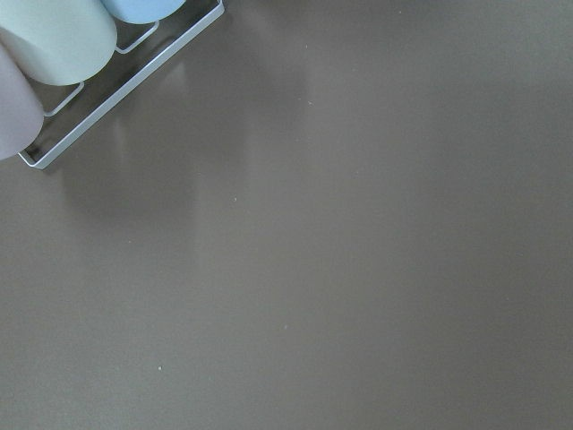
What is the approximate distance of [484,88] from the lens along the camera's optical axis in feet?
1.24

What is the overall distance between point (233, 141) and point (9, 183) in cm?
21.0

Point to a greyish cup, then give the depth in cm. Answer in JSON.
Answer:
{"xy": [10, 108], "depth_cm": 27.9}

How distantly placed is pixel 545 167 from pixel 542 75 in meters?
0.08

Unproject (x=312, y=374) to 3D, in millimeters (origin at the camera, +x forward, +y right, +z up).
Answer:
(372, 23, -141)

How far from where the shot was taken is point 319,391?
37.2cm

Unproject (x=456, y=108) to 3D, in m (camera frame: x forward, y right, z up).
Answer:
(0.378, 0.154, 0.099)

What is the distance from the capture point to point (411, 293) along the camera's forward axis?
1.224ft

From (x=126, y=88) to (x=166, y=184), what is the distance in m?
0.09

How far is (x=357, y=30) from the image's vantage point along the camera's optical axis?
15.02 inches

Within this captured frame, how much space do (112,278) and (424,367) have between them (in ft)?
0.96

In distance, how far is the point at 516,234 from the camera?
14.71 inches

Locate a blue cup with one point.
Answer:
[142, 6]

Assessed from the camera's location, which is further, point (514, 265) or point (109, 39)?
point (514, 265)

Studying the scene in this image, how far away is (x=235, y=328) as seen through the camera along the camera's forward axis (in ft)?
1.23

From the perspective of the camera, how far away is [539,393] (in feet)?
1.21

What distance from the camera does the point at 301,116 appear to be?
0.38 meters

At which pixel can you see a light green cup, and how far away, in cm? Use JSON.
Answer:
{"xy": [55, 41], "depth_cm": 26.6}

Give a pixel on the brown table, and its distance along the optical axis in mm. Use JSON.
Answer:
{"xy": [339, 250], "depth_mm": 375}

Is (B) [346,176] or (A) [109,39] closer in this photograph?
(A) [109,39]
